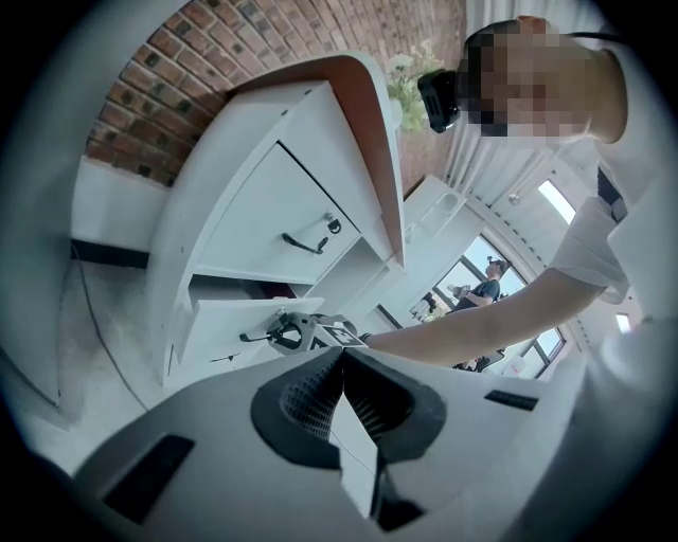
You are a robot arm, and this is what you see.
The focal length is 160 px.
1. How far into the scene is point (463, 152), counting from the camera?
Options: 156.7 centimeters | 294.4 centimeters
156.7 centimeters
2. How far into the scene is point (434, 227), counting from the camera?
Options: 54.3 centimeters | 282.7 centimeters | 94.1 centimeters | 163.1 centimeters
163.1 centimeters
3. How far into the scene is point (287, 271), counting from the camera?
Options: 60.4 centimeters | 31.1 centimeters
31.1 centimeters
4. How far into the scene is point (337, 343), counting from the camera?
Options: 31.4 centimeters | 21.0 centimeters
21.0 centimeters
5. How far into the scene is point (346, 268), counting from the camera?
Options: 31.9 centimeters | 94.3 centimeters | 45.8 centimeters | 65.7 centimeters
94.3 centimeters
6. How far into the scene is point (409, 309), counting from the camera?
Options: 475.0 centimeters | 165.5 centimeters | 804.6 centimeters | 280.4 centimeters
280.4 centimeters
